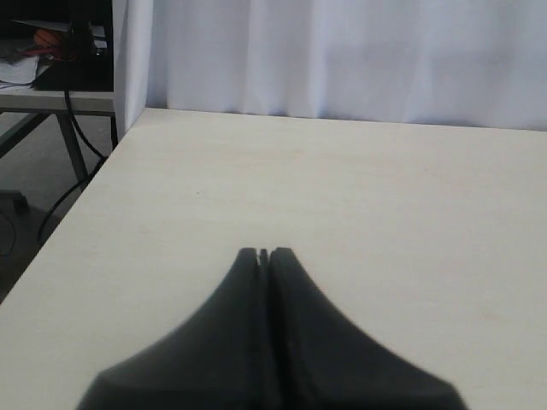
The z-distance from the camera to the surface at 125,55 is 0.617 meters.
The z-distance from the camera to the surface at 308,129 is 0.639 meters.
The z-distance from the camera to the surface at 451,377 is 0.306 meters.
